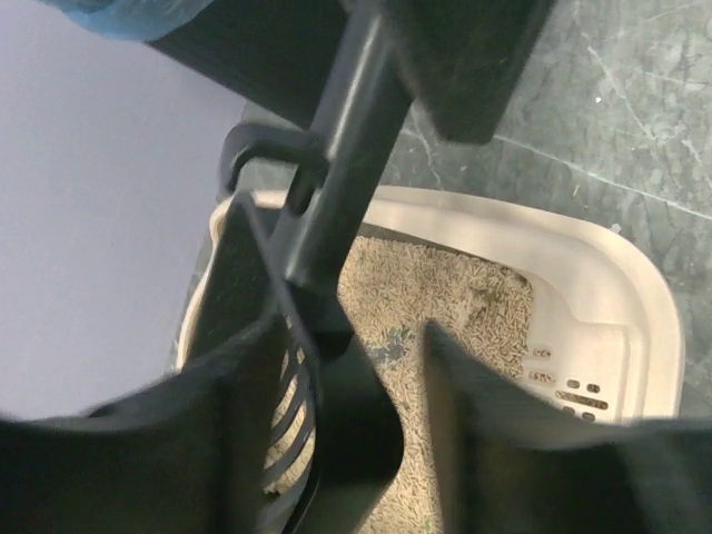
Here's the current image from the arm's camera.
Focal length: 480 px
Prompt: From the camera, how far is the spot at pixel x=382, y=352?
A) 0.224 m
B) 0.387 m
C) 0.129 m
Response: B

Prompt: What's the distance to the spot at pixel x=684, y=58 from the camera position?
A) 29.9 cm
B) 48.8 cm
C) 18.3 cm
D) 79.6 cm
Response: A

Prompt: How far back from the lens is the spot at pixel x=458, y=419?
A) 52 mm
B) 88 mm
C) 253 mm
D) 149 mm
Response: B

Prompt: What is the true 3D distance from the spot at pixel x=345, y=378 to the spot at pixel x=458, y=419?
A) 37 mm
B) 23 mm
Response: B

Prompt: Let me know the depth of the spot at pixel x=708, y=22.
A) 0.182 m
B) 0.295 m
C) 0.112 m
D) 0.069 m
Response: B

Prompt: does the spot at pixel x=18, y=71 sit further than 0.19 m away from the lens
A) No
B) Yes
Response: B

